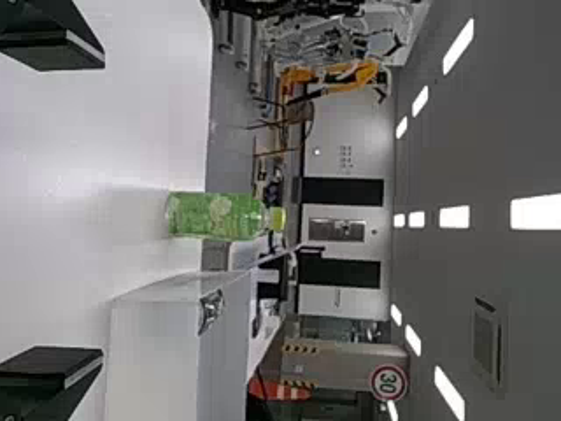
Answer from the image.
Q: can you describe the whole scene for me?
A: the picture is turned on its side and shows a white tabletop with a green bottle and a white box on it, plus two black gripper fingers at the edge. behind them is an indoor workspace with an orange-yellow machine, cluttered benches and a round red-bordered sign reading 30. bright rectangular lights run along the grey ceiling.
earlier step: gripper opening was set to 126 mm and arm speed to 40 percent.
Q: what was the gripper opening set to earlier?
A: 126 mm
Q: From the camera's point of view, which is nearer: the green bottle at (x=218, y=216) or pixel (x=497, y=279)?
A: The green bottle at (x=218, y=216).
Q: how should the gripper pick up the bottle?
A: close gently around the middle of its body and keep it upright.
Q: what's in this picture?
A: a sideways view of a green bottle and a white box on a white surface, with black gripper fingers at the edge and a big workspace behind.
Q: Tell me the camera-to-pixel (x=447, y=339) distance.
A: 5.18 meters.
